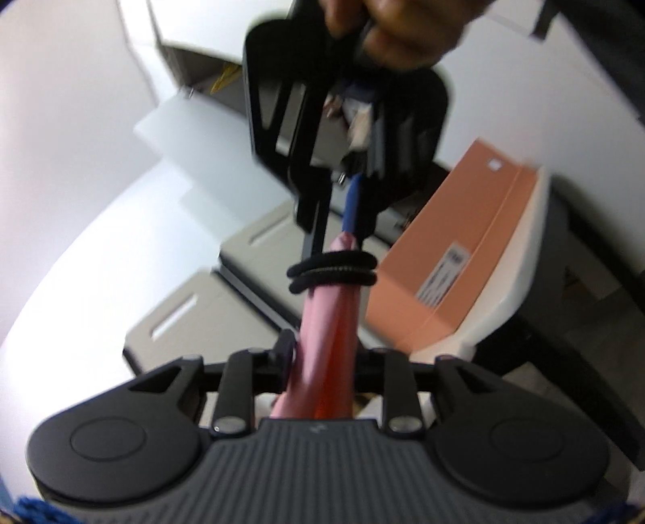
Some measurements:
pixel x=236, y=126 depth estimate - 1.11 m
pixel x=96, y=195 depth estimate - 1.79 m
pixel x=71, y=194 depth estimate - 1.60 m
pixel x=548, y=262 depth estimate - 0.26 m
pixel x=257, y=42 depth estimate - 0.11 m
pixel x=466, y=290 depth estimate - 0.30 m
